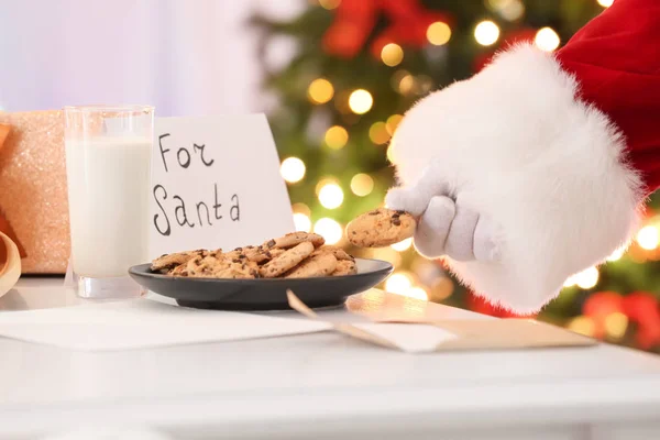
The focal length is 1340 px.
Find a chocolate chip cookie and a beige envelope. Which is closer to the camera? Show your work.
Chocolate chip cookie: pixel (381, 228), depth ≈ 98.2 cm
Beige envelope: pixel (439, 330), depth ≈ 88.2 cm
Comparison: 88.2 < 98.2
Closer: beige envelope
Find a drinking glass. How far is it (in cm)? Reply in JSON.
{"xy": [108, 196], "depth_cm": 106.7}
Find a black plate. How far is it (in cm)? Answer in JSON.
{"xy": [263, 287], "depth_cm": 93.0}
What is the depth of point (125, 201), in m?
1.073
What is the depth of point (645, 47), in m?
1.103
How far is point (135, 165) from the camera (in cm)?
107.6
